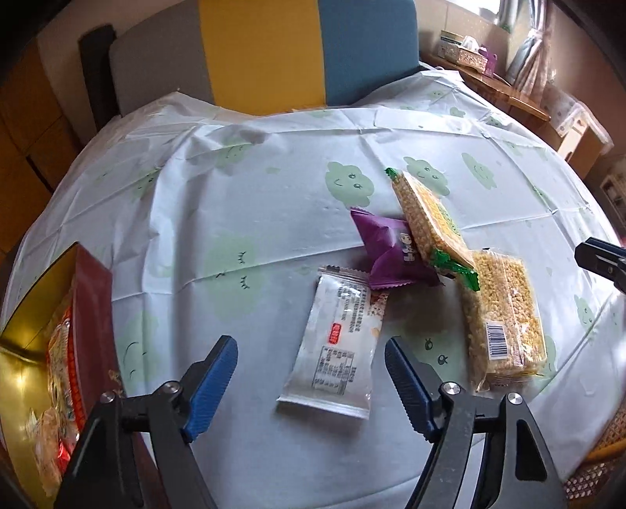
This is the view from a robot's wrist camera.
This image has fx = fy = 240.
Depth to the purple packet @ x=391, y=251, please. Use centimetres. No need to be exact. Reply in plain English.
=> The purple packet @ x=391, y=251 is at a depth of 14 centimetres.
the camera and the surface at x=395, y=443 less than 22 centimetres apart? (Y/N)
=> Y.
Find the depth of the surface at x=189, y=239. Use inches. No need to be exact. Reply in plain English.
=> The range from the camera to the surface at x=189, y=239 is 7 inches.
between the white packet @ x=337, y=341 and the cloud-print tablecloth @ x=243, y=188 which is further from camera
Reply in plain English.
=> Ranking the white packet @ x=337, y=341 and the cloud-print tablecloth @ x=243, y=188 by depth, the farther comes out as the cloud-print tablecloth.
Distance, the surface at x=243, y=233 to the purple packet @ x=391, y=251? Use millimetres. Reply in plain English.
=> From the surface at x=243, y=233 to the purple packet @ x=391, y=251 it is 112 millimetres.
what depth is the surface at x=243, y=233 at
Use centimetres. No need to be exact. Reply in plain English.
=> The surface at x=243, y=233 appears at a camera distance of 18 centimetres.
